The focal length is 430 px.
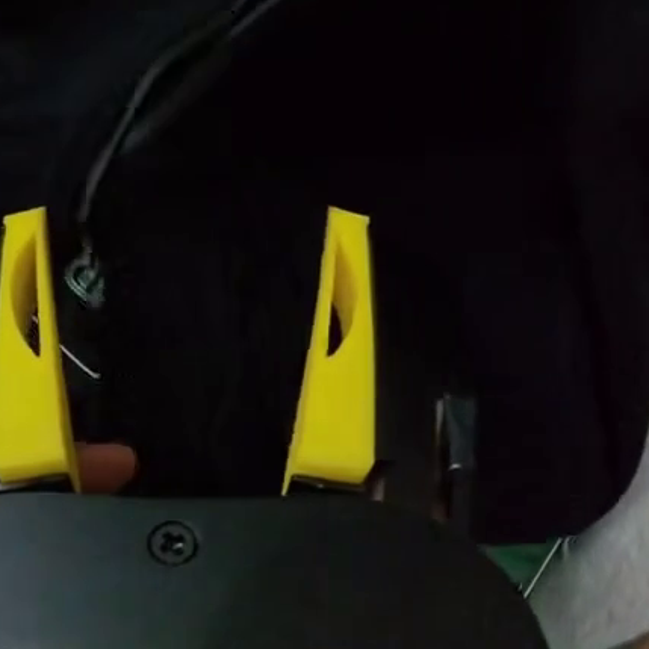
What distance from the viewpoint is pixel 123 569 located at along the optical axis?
4.8 centimetres

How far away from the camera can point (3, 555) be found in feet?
0.141

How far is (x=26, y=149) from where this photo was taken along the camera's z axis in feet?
0.512

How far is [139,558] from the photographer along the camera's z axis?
0.162 ft

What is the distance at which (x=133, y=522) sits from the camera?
5.2 cm

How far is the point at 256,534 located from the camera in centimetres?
5.6

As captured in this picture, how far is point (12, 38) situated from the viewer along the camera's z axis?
0.158 meters

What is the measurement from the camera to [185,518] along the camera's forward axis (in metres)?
0.055

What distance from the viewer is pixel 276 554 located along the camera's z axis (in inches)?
2.17
